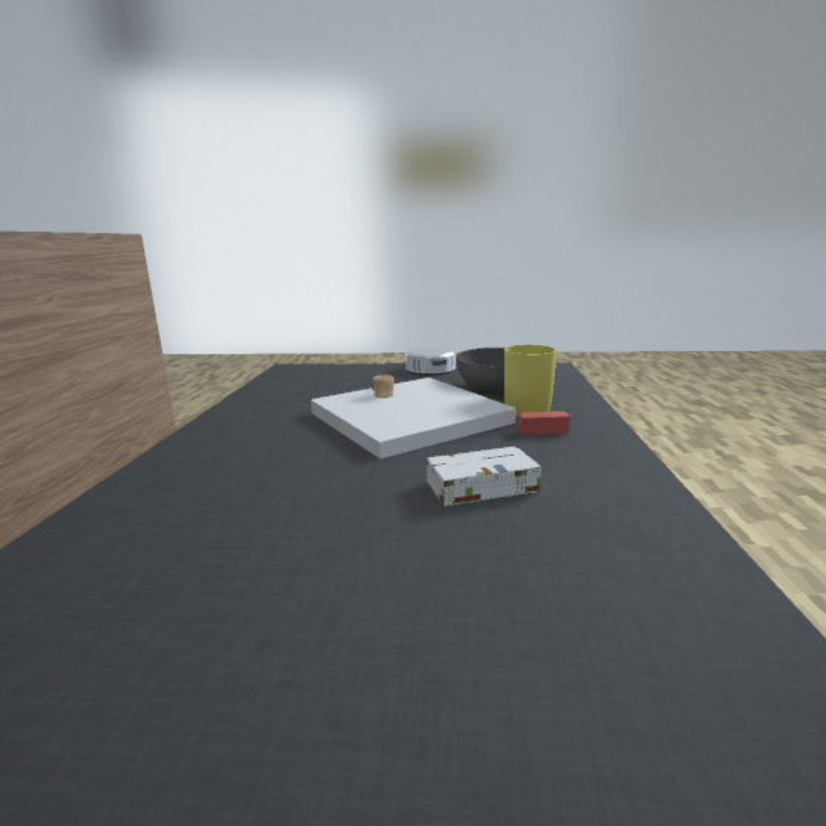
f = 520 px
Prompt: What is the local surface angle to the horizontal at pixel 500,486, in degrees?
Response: 90 degrees

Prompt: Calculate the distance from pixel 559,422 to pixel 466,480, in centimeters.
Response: 20.1 centimeters

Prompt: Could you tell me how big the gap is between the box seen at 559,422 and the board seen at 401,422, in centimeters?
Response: 2.0 centimeters

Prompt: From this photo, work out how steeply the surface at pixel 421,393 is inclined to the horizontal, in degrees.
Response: 0 degrees

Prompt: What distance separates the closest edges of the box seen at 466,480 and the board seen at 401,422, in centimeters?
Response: 7.4 centimeters

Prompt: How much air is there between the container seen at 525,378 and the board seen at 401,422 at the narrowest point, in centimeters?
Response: 1.4 centimeters

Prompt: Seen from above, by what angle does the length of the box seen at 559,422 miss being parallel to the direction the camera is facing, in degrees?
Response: 88 degrees

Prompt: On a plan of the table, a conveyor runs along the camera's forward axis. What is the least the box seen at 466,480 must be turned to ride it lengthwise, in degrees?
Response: 75 degrees

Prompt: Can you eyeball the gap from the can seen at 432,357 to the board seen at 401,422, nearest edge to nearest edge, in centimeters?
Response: 8.1 centimeters

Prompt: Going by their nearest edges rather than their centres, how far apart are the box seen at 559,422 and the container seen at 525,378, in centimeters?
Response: 3.8 centimeters

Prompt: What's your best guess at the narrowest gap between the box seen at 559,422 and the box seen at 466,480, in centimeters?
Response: 9.5 centimeters

